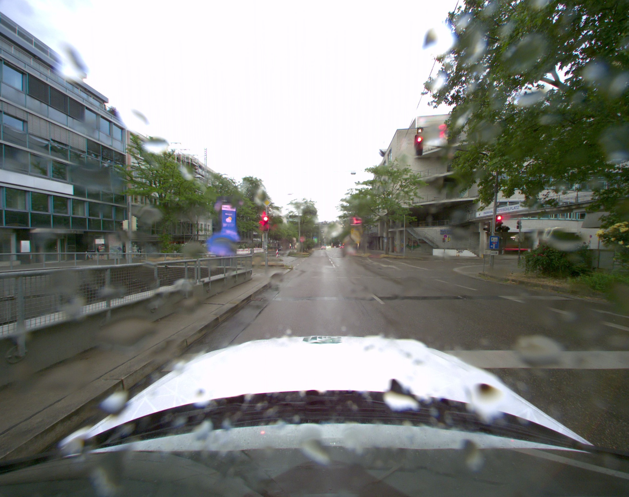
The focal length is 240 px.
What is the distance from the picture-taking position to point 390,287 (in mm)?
9041

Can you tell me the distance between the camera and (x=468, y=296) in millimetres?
7217

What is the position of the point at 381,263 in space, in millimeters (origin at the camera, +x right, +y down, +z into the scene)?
(6034, 1612, 22814)

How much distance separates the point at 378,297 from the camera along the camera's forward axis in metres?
7.41

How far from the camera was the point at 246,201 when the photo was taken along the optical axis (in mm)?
63657

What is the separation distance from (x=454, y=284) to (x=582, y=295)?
11.6 feet

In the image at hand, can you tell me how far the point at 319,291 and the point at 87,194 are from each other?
94.4ft

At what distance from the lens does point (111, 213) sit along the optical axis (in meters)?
28.5

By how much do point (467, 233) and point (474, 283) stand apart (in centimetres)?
3160

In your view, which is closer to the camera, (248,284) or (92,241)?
(248,284)

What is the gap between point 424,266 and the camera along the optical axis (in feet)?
64.1

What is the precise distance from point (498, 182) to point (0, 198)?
112ft

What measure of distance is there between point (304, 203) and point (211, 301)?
42.8m

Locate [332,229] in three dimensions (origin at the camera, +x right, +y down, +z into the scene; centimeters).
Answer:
(243, -315, 4232)

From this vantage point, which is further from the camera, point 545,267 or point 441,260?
point 441,260

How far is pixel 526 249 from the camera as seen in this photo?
10.9 metres

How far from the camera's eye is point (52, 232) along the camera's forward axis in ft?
66.1

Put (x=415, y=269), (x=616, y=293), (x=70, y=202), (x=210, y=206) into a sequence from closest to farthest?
(x=616, y=293), (x=415, y=269), (x=70, y=202), (x=210, y=206)

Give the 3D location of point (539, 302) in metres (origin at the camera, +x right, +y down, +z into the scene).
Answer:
(6.04, 1.49, 6.43)

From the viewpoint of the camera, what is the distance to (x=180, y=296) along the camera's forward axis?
5344mm

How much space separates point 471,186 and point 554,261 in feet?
20.8

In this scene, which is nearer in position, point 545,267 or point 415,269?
point 545,267

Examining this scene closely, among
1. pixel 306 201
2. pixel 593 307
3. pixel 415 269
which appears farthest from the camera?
pixel 306 201
